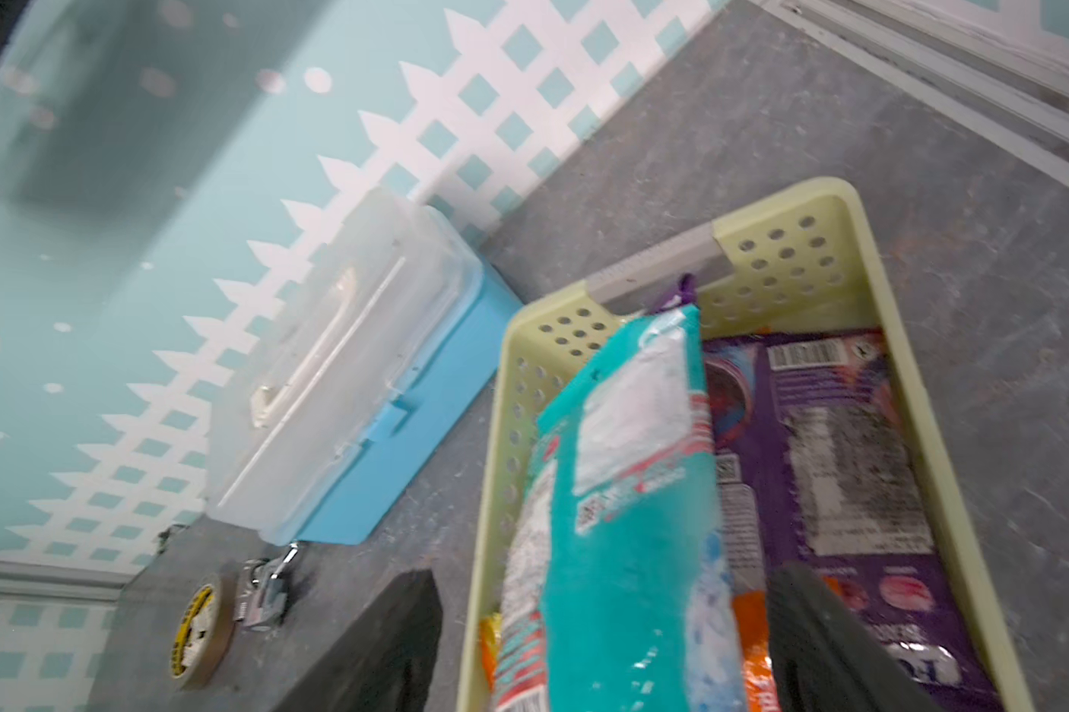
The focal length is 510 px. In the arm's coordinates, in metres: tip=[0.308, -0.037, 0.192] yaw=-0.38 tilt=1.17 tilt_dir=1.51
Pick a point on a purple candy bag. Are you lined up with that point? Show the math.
Purple candy bag: at (818, 484)
Where the gripper would land if it went straight down: (855, 662)
Error right in the image ≈ 0.010 m, after correcting for the viewing angle (in raw pixels, the point is left of the landing spot)
Error up in the image ≈ 0.059 m
Image right, in the arm's axes = (cos(yaw), sin(yaw)) = (cos(-0.38), sin(-0.38)) = (0.929, -0.371)
Image up, in the arm's axes = (-sin(yaw), cos(yaw)) = (0.371, 0.929)
Move = error right × image right + error up × image up = 0.010 × (0.929, -0.371) + 0.059 × (0.371, 0.929) = (0.031, 0.051) m
Goal = tip + move = (0.308, -0.037) + (0.031, 0.051) = (0.339, 0.014) m
Distance to move = √(0.031² + 0.051²) = 0.060 m
Lined up (within 0.02 m)? 0.060 ≥ 0.02, so no
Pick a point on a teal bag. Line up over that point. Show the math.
Teal bag: at (620, 703)
Where the gripper would land if it went straight down: (855, 662)
Error right in the image ≈ -0.037 m
Error up in the image ≈ -0.014 m
Image right, in the arm's axes = (cos(yaw), sin(yaw)) = (cos(-0.38), sin(-0.38)) = (0.929, -0.371)
Image up, in the arm's axes = (-sin(yaw), cos(yaw)) = (0.371, 0.929)
Move = error right × image right + error up × image up = -0.037 × (0.929, -0.371) + (-0.014) × (0.371, 0.929) = (-0.040, 0.001) m
Goal = tip + move = (0.308, -0.037) + (-0.040, 0.001) = (0.268, -0.036) m
Distance to move = √((-0.040)² + 0.001²) = 0.040 m
Lined up to begin with (within 0.02 m)? 0.040 ≥ 0.02, so no
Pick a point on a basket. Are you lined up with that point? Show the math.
Basket: at (788, 256)
Where the gripper would land if it went straight down: (855, 662)
Error right in the image ≈ 0.022 m, after correcting for the viewing angle (in raw pixels, the point is left of the landing spot)
Error up in the image ≈ 0.162 m
Image right, in the arm's axes = (cos(yaw), sin(yaw)) = (cos(-0.38), sin(-0.38)) = (0.929, -0.371)
Image up, in the arm's axes = (-sin(yaw), cos(yaw)) = (0.371, 0.929)
Move = error right × image right + error up × image up = 0.022 × (0.929, -0.371) + 0.162 × (0.371, 0.929) = (0.081, 0.142) m
Goal = tip + move = (0.308, -0.037) + (0.081, 0.142) = (0.389, 0.105) m
Distance to move = √(0.081² + 0.142²) = 0.163 m
Lined up (within 0.02 m)? 0.163 ≥ 0.02, so no
